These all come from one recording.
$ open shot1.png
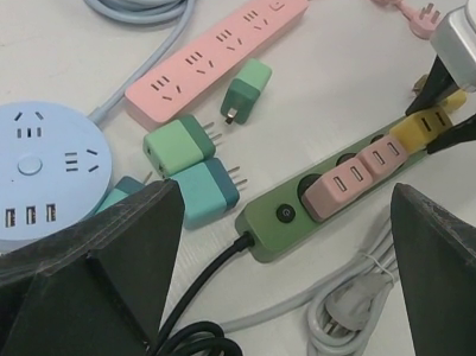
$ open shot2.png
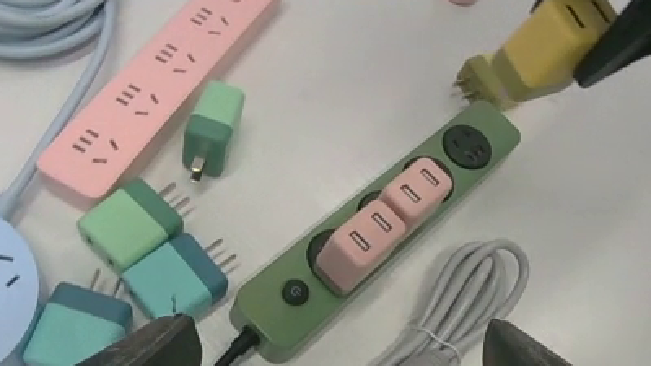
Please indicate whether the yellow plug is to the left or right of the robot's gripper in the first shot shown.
right

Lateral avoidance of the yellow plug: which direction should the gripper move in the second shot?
left

